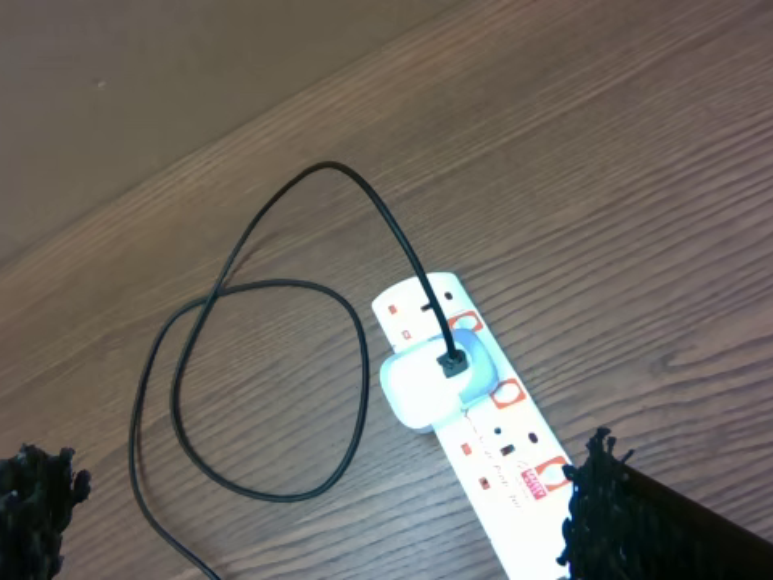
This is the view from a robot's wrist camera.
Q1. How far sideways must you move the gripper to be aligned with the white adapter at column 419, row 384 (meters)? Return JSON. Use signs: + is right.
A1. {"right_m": 0.057}

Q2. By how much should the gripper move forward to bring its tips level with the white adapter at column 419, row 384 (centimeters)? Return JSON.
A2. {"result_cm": 20.1}

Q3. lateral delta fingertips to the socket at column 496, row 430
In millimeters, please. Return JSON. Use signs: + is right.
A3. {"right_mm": 108}

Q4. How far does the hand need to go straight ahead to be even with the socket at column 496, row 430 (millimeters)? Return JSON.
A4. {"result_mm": 193}

